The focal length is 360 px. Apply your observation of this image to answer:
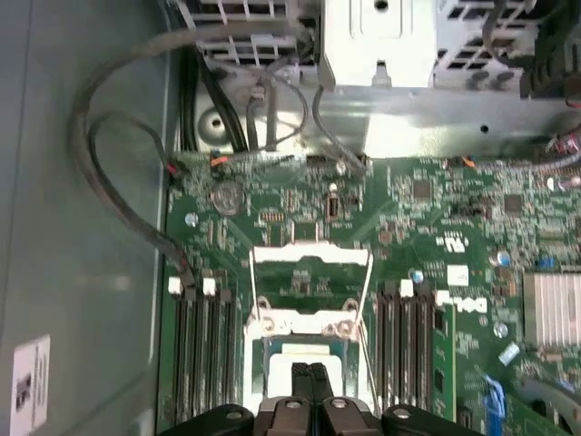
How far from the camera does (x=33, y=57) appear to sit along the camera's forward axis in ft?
0.379

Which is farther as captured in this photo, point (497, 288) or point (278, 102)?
point (278, 102)

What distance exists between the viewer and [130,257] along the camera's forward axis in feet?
0.616

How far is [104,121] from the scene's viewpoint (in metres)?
0.159

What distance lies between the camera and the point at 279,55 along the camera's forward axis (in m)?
0.230

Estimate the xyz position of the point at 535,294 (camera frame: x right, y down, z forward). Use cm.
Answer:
(14.6, 4.3, 21.2)

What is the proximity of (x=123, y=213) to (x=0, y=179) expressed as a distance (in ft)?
0.152

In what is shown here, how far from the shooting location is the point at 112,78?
0.163m

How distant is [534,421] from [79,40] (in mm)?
270

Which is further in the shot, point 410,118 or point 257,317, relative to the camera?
point 410,118

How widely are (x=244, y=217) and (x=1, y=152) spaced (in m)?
0.138

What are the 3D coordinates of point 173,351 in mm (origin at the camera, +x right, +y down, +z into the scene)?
(-72, 79, 221)

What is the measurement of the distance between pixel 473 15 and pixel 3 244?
0.229m

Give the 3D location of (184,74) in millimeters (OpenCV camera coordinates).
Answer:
(-75, -104, 251)

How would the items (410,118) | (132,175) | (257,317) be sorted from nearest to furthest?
(132,175), (257,317), (410,118)

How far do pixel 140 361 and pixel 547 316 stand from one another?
239 mm

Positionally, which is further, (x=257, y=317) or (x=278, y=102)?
(x=278, y=102)

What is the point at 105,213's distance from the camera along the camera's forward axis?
0.162m

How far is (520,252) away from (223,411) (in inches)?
8.22

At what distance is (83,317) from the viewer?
14.6 cm

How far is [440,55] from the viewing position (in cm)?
22.4

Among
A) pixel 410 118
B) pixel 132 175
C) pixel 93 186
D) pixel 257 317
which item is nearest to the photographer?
pixel 93 186

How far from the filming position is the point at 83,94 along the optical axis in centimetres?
13.4
